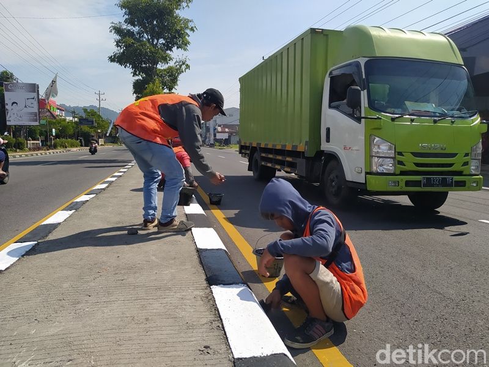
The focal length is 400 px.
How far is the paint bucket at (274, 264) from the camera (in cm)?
324.2
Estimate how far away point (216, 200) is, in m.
7.539
